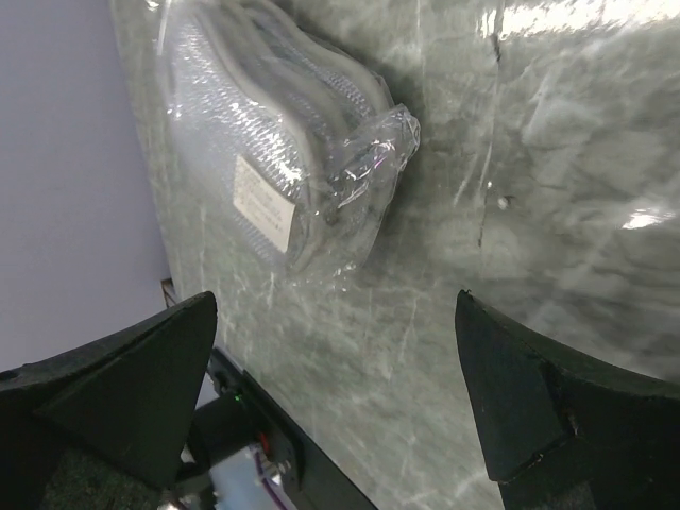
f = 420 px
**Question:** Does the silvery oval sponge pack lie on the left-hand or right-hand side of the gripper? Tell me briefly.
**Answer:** The answer is left.

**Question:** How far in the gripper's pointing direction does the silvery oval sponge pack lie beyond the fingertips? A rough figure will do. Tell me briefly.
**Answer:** Looks like 0.06 m.

